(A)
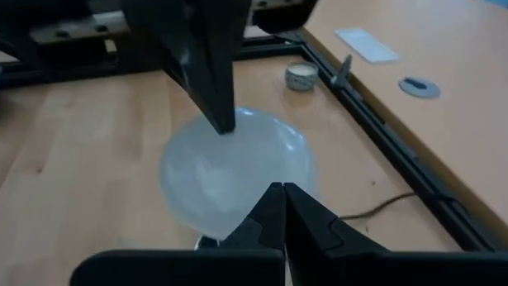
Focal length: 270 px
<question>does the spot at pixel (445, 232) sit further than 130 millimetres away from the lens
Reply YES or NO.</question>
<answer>YES</answer>
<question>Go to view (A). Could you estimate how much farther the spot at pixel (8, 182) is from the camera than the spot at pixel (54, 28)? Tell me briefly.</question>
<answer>Something like 197 millimetres.</answer>
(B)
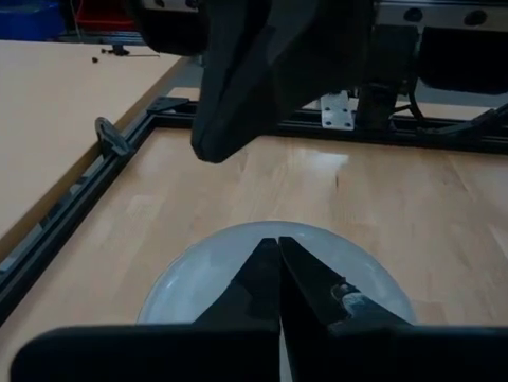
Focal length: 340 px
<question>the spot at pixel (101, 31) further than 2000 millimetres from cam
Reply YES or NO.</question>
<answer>YES</answer>
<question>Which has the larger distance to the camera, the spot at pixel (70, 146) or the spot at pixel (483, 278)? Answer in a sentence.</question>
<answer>The spot at pixel (70, 146) is farther.</answer>
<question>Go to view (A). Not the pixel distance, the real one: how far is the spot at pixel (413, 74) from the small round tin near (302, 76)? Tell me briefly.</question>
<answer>~255 millimetres</answer>
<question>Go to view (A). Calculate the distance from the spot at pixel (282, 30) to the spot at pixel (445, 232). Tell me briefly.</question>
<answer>About 288 millimetres, straight-line.</answer>
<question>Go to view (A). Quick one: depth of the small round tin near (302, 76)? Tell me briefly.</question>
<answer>484 millimetres from the camera.</answer>
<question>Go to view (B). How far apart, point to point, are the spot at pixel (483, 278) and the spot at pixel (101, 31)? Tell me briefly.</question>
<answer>Looks like 3732 millimetres.</answer>
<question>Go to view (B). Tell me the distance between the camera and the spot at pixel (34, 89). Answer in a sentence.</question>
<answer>The camera is 698 millimetres from the spot at pixel (34, 89).</answer>
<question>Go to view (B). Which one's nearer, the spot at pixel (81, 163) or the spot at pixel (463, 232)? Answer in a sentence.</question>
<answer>The nearer one is the spot at pixel (463, 232).</answer>
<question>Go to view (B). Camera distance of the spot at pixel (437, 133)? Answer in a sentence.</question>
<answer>That's 530 millimetres.</answer>
